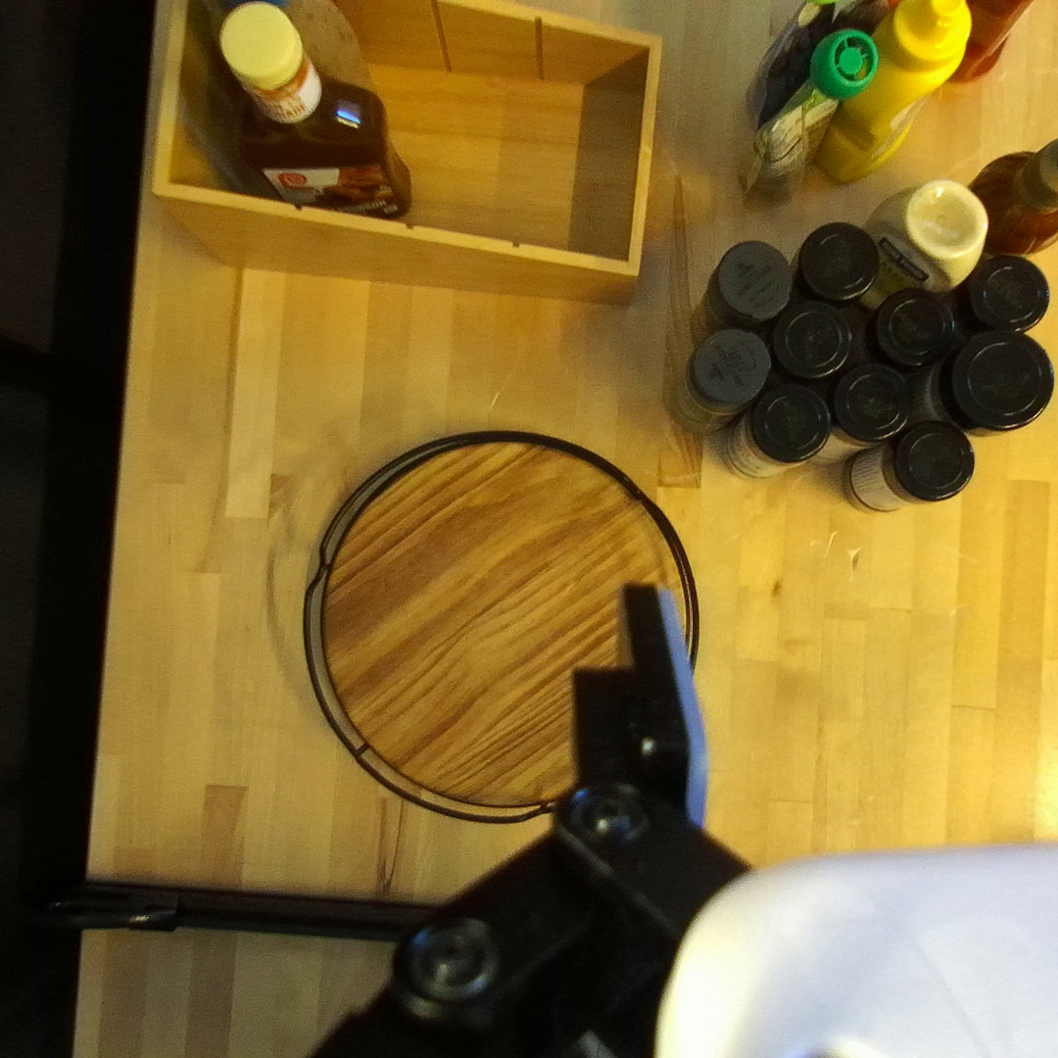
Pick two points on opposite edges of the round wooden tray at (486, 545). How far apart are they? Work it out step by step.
Actual size: about 24.5 cm
Opposite edges: (354, 755), (619, 471)
Size in pixels = sqrt((619 - 354)^2 + (755 - 471)^2) = 388 px
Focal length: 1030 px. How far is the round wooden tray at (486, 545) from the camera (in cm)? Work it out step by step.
Distance from the camera = focal length * actual size / size in pixels = 1030 * 24.5 / 388 = 65.0 cm
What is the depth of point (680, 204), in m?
0.677
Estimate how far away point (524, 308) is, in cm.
67.8
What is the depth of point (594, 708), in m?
0.129
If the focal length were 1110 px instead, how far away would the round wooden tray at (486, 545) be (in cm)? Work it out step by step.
Distance from the camera = focal length * actual size / size in pixels = 1110 * 24.5 / 388 = 70.1 cm
